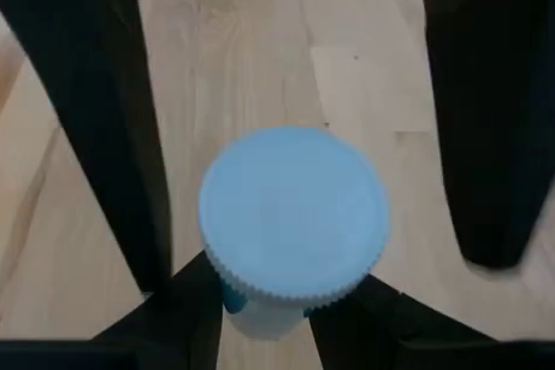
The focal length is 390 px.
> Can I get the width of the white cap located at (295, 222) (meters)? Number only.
0.025
